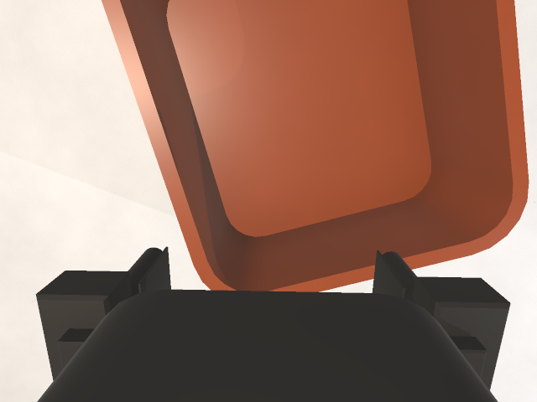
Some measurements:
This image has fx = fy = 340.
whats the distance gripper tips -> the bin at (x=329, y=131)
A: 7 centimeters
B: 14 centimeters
B
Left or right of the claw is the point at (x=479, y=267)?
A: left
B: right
B
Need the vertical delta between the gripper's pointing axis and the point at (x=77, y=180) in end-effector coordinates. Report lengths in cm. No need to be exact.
1 centimeter up
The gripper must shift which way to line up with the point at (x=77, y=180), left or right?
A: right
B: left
B
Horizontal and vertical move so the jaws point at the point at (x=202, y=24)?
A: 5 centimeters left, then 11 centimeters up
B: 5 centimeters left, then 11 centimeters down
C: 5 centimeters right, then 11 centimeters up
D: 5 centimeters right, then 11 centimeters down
A
